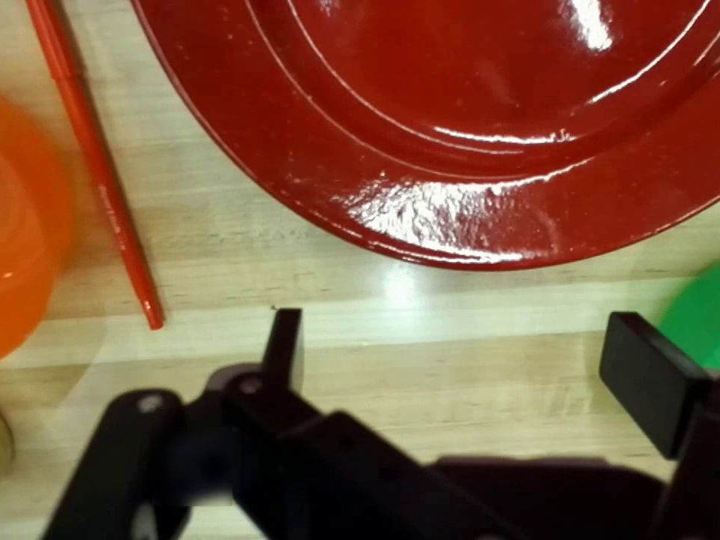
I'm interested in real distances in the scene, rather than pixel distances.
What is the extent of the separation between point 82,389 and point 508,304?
20.7 cm

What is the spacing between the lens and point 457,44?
0.196 meters

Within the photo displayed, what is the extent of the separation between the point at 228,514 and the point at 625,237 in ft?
0.813

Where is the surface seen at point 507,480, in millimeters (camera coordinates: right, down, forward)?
(24, 34, 90)

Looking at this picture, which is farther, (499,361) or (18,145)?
(499,361)

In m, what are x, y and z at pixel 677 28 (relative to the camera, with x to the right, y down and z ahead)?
(0.112, -0.085, 0.196)

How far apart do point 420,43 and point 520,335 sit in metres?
0.138

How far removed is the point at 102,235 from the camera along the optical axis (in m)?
0.231

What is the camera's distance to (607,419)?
0.281 metres

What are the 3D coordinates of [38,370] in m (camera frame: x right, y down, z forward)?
(-0.154, 0.048, 0.262)

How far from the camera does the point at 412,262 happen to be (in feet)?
0.690

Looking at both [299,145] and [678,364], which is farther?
[299,145]

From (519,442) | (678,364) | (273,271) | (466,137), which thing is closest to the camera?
(678,364)

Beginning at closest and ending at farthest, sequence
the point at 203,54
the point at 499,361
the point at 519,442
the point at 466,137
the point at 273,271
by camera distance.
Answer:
the point at 203,54, the point at 466,137, the point at 273,271, the point at 499,361, the point at 519,442

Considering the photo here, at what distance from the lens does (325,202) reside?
0.661ft

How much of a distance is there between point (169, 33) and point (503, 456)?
0.249m

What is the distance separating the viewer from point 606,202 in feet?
0.682

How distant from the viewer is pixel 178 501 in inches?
4.19

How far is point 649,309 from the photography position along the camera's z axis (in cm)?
25.2

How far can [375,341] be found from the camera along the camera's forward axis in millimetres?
258

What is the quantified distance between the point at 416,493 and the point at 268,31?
0.161m

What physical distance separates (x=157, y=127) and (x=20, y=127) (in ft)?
0.154

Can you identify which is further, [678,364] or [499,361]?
[499,361]
